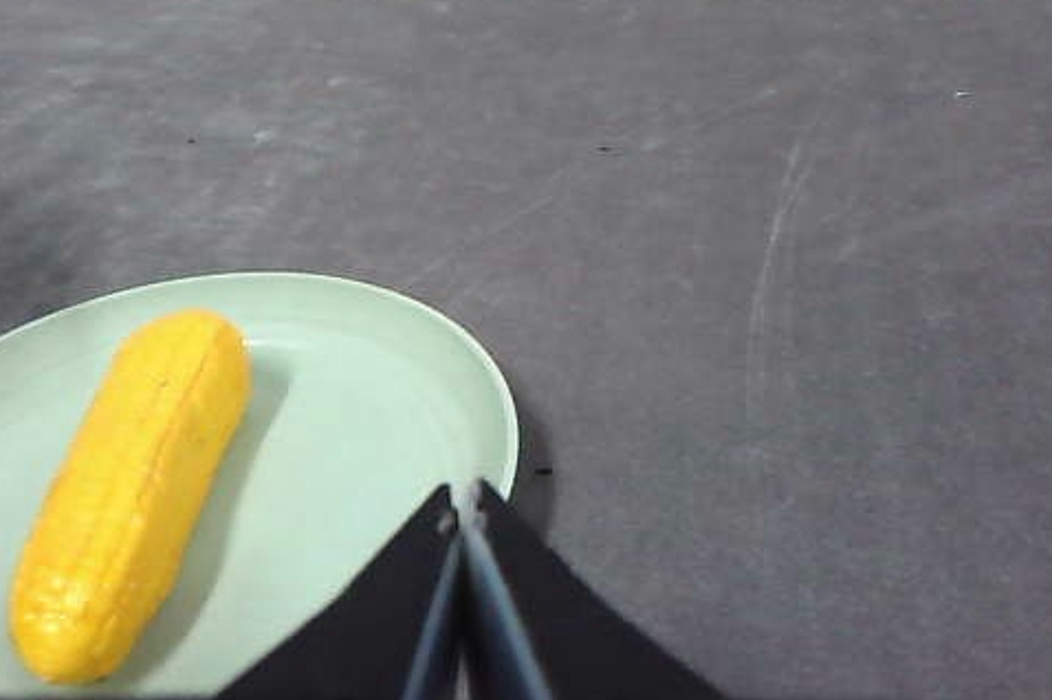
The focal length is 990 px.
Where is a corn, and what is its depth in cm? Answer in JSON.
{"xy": [106, 544], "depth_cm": 25.0}
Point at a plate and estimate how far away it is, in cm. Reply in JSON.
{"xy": [381, 406], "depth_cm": 33.7}
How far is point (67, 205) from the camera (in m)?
0.50
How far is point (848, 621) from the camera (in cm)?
26.2
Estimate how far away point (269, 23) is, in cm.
73.6
